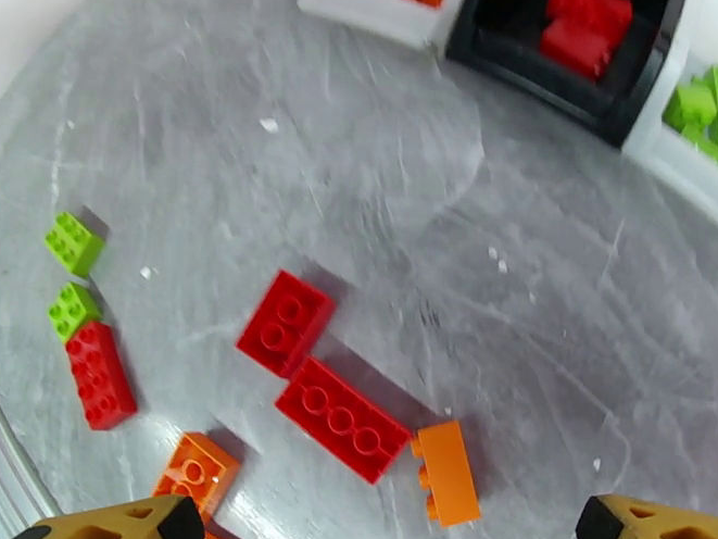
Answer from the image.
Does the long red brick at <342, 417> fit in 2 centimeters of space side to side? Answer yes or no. no
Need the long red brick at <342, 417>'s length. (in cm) Somewhere around 6.4 centimeters.
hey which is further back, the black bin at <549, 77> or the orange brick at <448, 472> The more distant is the black bin.
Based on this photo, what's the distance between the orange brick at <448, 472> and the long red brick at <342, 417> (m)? Around 0.057 meters.
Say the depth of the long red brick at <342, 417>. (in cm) I'd say 21.6 centimeters.
